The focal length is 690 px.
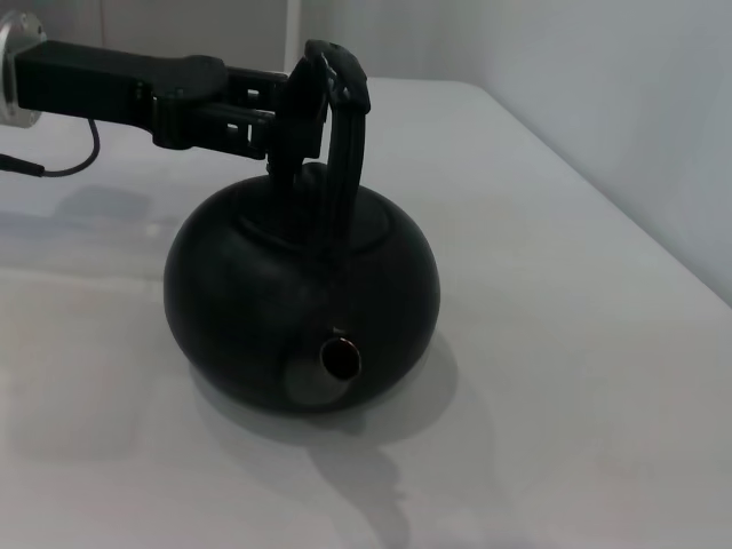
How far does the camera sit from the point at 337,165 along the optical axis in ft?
0.855

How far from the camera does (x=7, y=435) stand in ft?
0.972

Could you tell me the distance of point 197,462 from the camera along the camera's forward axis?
298 mm

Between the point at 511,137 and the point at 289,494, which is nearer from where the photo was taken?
the point at 289,494

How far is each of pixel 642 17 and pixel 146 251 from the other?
15.63 inches

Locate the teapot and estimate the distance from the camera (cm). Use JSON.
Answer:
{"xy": [303, 297], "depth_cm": 27.7}

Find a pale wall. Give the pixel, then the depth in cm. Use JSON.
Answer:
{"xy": [641, 103], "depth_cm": 53.4}

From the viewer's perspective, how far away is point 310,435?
31.8 centimetres

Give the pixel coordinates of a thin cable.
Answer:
(68, 173)

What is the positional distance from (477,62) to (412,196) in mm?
306

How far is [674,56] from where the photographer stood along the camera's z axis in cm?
49.8

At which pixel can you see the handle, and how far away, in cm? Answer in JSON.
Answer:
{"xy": [337, 114], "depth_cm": 25.5}

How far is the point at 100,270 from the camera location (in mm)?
401

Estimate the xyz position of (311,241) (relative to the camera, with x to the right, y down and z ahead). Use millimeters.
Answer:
(-25, -14, 282)

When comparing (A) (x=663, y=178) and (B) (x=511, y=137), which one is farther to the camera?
(B) (x=511, y=137)

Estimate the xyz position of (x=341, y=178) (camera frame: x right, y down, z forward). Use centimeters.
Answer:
(-1.2, -3.7, 26.2)

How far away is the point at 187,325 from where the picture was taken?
11.81 inches

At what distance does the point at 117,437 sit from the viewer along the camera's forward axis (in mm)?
303

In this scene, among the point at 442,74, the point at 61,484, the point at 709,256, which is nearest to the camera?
the point at 61,484

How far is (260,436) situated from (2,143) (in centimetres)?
34.2

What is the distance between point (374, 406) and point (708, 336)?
0.730ft
